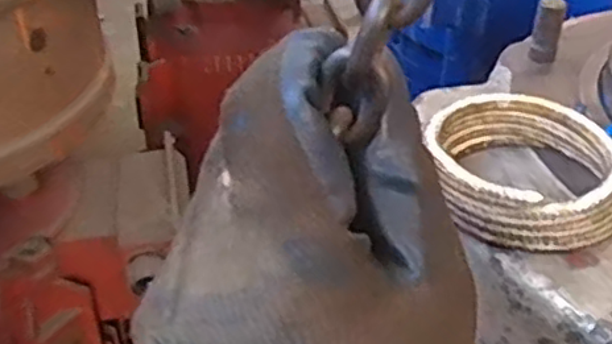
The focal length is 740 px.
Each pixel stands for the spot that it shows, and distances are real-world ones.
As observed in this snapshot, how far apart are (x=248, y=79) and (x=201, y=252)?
1.81 inches

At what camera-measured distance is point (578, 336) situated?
263 millimetres

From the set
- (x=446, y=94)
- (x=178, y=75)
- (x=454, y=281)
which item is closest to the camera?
(x=454, y=281)

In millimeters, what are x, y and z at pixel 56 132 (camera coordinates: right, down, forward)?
(-201, -32, 599)

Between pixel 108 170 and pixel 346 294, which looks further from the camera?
pixel 108 170

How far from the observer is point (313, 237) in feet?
0.575

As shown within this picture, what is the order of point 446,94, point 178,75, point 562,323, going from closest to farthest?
1. point 562,323
2. point 446,94
3. point 178,75

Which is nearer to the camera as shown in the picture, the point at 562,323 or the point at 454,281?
the point at 454,281

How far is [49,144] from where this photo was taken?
59.7 centimetres

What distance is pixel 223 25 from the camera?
1.053m

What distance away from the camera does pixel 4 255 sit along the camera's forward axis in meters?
0.645

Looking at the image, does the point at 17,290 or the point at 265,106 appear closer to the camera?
the point at 265,106

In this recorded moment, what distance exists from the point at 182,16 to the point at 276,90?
35.39 inches

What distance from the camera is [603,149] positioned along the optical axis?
0.319m

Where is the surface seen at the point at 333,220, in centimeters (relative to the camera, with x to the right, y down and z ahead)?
(0.7, 1.2, 17.8)

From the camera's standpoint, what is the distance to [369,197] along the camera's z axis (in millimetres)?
204

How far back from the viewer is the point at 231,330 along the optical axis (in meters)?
0.180

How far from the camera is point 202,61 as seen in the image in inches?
42.21

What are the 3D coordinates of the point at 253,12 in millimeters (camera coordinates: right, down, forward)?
(-73, -223, 1045)

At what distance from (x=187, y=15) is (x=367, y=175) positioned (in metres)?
0.886

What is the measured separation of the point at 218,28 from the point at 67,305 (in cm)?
47.8

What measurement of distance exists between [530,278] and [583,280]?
0.019m
